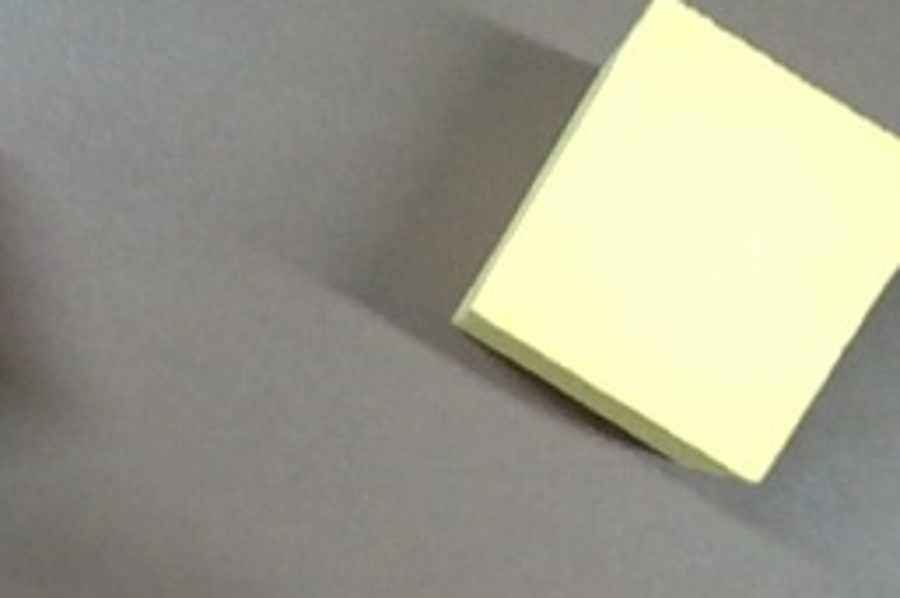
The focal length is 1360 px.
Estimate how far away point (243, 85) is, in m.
0.29
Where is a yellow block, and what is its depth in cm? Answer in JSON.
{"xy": [716, 222], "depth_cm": 23.1}
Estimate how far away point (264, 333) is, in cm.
29.6
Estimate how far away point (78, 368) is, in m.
0.30
